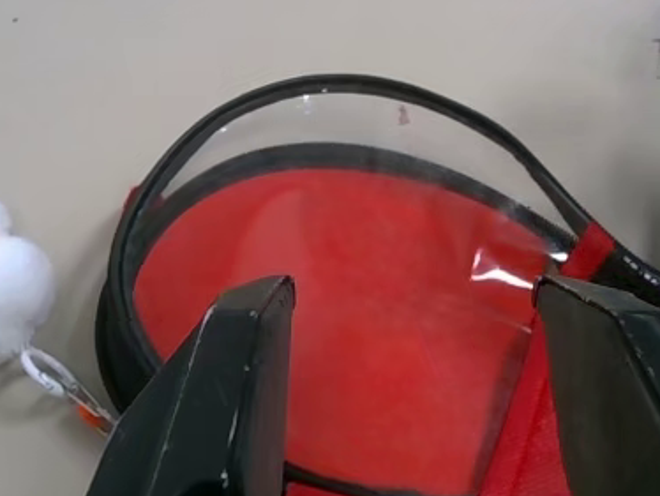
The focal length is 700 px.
How far into the scene is pixel (200, 420), counting from the camera? I need it in m. Leave out the unit. 0.065
How far into the scene is pixel (523, 267), counting from the camera? I need it in m. Leave out the unit. 0.252
How far does pixel (618, 387) lie from the point of view of this shot? I need it in m. Leave out the unit. 0.074
Pixel (59, 426) vs pixel (558, 369): is the first one nearer the camera? no
For this image, determine the depth of pixel (556, 281). I need it in m. Leave out the unit. 0.101
how far between pixel (59, 426) and pixel (523, 267)
I need it in m. Leave out the unit. 0.164
If I'm looking through this camera, how far away is pixel (505, 246)? I need it in m. Leave out the unit. 0.255
Next, the distance between pixel (618, 387) and pixel (200, 420). I need it in m. Leave out the unit. 0.044
